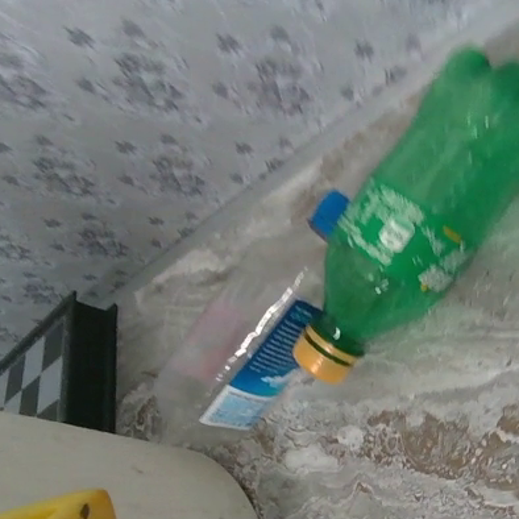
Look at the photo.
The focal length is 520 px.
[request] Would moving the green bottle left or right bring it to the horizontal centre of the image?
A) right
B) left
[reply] B)
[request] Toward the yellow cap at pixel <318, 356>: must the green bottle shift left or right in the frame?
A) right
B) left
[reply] B)
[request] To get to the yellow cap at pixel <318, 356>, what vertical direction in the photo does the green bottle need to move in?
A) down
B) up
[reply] A)
